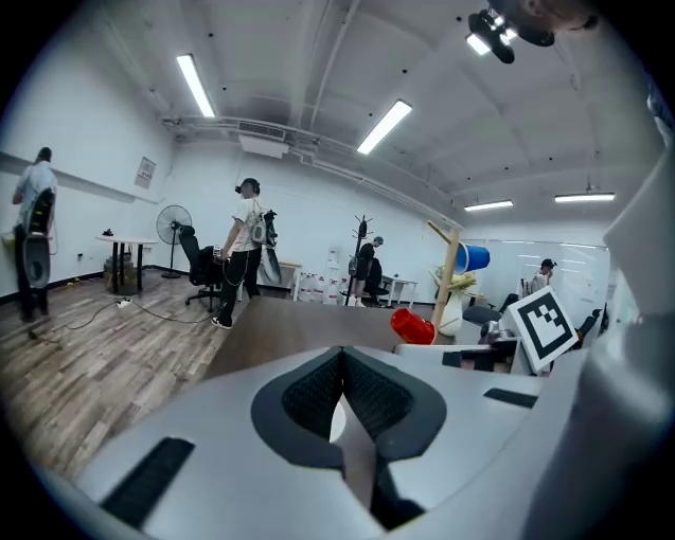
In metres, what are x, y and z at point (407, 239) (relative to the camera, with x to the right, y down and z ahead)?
(1.909, -0.824, 4.119)

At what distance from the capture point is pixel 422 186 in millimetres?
3894

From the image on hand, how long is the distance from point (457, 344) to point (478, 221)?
5.373 m

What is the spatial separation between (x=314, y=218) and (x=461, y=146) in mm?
3396

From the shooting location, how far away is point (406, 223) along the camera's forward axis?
4.052m

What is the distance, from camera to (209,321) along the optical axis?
1.511 meters

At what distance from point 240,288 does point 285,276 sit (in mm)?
1132

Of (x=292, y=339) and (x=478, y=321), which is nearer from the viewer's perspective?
(x=292, y=339)

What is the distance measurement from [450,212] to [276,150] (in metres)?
5.135

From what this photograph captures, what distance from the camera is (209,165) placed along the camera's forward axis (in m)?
2.478

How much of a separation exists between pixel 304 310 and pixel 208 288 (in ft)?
8.276

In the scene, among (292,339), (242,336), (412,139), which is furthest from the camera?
(412,139)

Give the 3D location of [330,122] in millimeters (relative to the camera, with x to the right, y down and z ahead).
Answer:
(-145, -2835, 2404)

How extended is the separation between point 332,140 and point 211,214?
8.995 ft

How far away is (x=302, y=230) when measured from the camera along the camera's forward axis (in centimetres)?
330.1

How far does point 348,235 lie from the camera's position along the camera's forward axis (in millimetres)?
3593

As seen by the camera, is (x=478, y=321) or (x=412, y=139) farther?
(x=412, y=139)

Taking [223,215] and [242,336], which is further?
[223,215]

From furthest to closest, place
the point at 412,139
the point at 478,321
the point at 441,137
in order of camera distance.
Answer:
the point at 412,139 > the point at 441,137 > the point at 478,321

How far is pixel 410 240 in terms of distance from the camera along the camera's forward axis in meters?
4.155

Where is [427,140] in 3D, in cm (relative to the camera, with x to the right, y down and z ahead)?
(183.1, -264.3, 245.0)

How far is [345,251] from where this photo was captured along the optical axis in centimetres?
362.2

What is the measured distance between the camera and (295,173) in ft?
10.125
